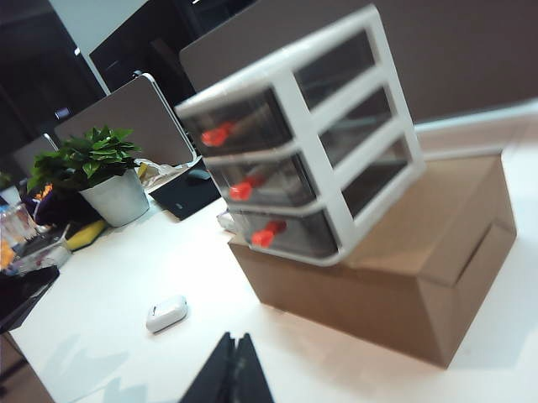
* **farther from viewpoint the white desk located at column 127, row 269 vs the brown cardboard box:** the white desk
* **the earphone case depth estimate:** 51.0 cm
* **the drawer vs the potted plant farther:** the potted plant
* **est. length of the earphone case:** 5.7 cm
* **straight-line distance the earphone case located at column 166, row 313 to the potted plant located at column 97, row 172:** 58.9 cm
